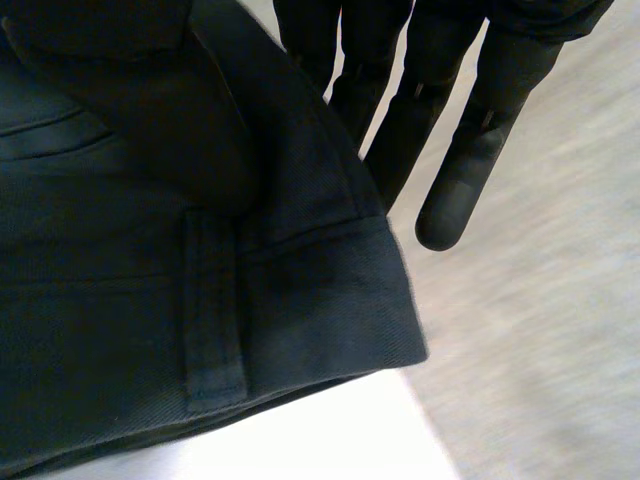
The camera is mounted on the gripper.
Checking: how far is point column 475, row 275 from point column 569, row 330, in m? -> ~0.128 m.
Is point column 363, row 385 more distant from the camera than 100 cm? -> Nope.
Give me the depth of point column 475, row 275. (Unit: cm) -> ~54.4 cm.
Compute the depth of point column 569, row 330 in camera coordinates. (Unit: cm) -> ~48.7 cm.
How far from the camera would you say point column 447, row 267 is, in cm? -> ~56.2 cm.
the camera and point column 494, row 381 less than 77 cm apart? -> Yep.
